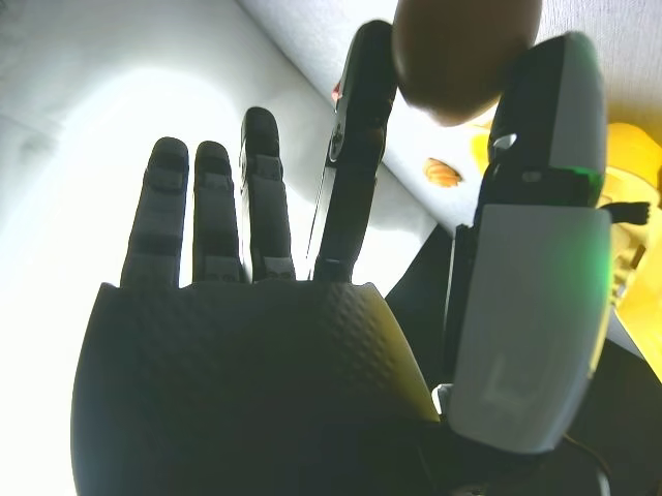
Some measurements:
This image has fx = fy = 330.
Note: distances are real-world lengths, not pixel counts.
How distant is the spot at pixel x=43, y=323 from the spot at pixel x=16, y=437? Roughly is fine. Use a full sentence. The vector from the spot at pixel x=16, y=437 to the spot at pixel x=43, y=323 has a length of 149 millimetres.
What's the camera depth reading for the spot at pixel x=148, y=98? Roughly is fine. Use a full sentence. The depth of the spot at pixel x=148, y=98 is 274 millimetres.
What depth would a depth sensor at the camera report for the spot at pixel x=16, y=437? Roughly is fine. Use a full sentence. Looking through the camera, the spot at pixel x=16, y=437 is about 333 millimetres away.
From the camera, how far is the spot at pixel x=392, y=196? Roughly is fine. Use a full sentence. The spot at pixel x=392, y=196 is at a depth of 511 millimetres.
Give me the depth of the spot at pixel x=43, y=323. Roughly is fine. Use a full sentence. Relative to the camera, the spot at pixel x=43, y=323 sits at a depth of 304 millimetres.
